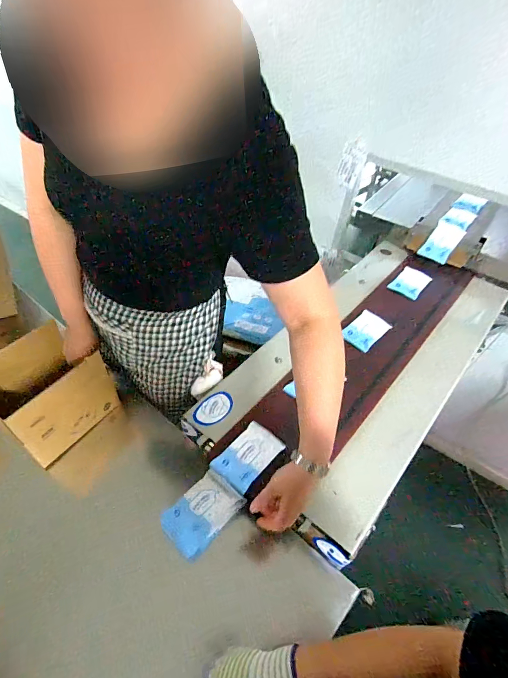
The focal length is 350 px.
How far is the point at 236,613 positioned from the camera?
72.4cm

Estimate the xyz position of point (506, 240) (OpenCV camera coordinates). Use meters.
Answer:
(0.866, -0.322, 1.360)

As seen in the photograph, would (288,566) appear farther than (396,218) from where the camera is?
No

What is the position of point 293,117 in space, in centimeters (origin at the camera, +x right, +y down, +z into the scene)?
(13.9, -84.4, 152.0)

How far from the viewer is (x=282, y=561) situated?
749mm

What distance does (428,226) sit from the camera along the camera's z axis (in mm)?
1488

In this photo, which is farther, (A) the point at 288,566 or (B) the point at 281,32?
(B) the point at 281,32

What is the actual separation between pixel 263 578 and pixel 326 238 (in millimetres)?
1390

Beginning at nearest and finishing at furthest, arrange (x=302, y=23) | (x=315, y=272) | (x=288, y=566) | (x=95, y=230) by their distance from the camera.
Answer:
(x=315, y=272) < (x=95, y=230) < (x=288, y=566) < (x=302, y=23)

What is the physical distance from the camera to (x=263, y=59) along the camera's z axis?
1.46 meters

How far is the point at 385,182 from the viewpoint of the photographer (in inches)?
58.14

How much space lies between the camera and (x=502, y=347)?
156.8 centimetres

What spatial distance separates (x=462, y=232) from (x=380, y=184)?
0.38 m

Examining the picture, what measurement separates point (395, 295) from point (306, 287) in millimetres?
795

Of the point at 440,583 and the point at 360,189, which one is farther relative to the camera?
the point at 360,189

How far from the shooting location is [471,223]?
5.088 feet

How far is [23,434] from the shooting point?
2.096 ft

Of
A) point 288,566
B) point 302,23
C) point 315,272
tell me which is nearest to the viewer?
point 315,272

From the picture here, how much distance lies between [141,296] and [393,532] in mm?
1087

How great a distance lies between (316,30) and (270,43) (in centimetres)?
20.3

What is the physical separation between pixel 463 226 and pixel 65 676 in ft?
6.20

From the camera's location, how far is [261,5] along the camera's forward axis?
145.2cm

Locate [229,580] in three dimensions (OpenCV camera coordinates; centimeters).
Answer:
(-5.9, 57.6, 75.3)
